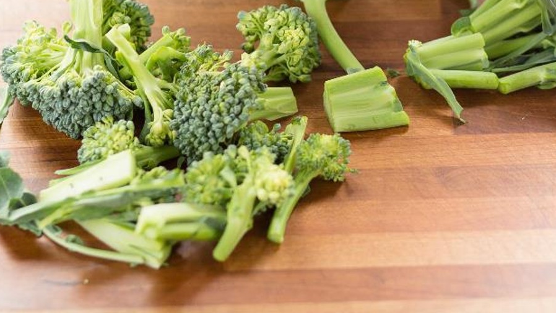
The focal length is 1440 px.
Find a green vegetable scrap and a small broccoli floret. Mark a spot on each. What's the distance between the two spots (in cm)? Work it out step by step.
Green vegetable scrap: at (363, 101), depth ~ 66.6 cm
Small broccoli floret: at (70, 71), depth ~ 65.0 cm
Offset in the image plane ~ 13.3 cm
Depth offset = 66.6 - 65.0 = 1.6 cm
Distance = sqrt(offset in the image plane**2 + depth offset**2) = sqrt(13.3**2 + 1.6**2) = 13.4 cm
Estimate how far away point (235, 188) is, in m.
0.603
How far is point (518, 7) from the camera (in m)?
0.696
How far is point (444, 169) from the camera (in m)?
0.644
